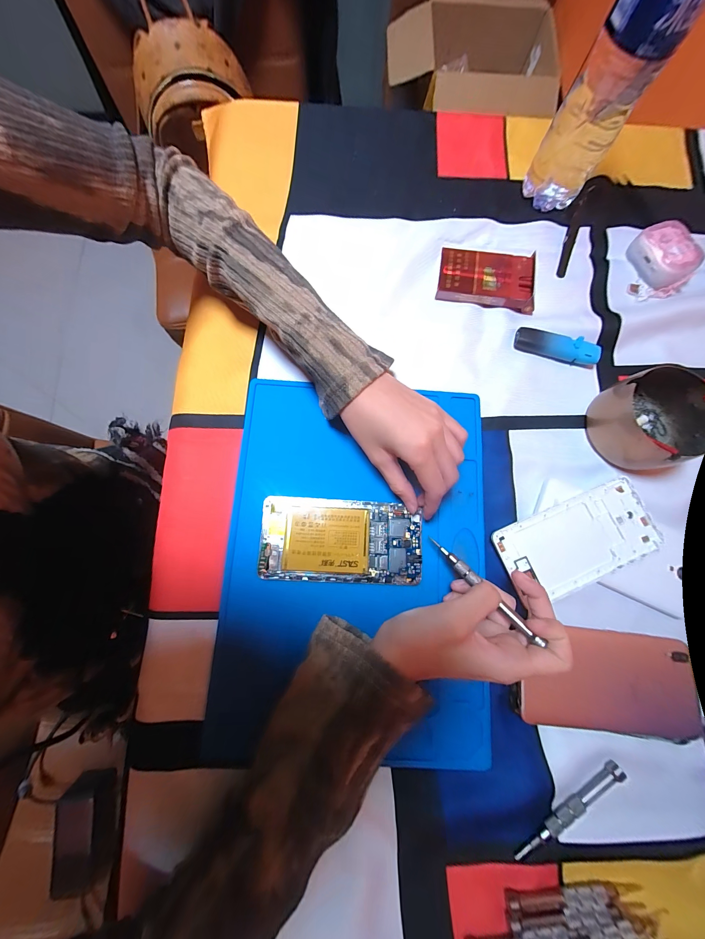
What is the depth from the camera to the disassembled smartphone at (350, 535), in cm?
26.7
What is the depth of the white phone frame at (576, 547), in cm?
27.0
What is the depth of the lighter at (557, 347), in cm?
31.4
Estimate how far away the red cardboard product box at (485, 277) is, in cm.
32.4
